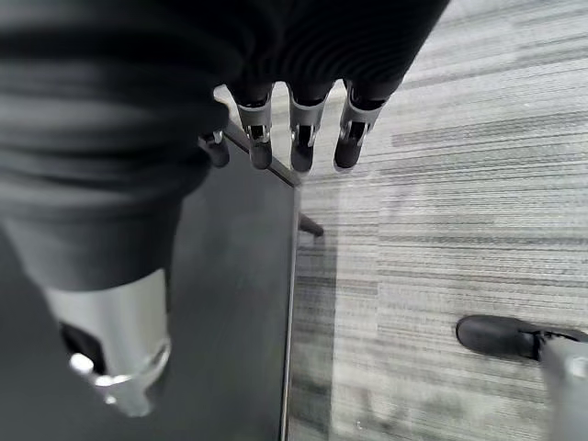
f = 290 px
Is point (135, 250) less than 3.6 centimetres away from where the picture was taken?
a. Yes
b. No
b

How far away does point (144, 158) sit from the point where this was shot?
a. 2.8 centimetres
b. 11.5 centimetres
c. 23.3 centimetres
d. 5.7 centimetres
d

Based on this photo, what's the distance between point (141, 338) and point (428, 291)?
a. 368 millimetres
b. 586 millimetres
b

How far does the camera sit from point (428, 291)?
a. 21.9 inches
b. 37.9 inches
a

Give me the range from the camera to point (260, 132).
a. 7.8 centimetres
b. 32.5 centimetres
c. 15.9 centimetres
c

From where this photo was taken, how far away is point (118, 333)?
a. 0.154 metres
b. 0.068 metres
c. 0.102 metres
b

